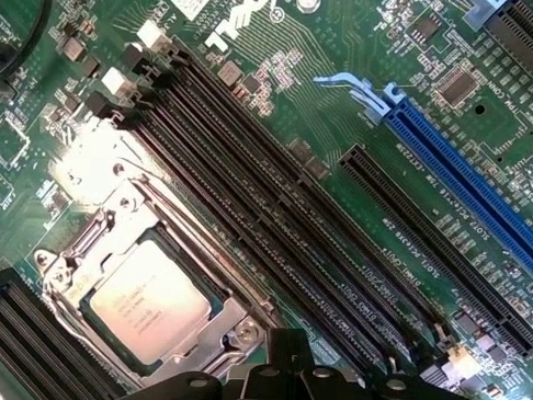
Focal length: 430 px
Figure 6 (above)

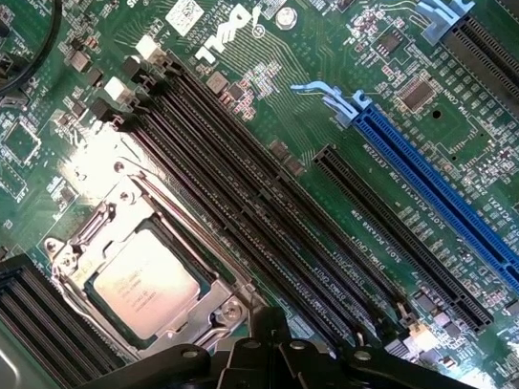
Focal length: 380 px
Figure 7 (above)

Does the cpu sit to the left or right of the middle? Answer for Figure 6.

left

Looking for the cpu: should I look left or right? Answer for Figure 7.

left

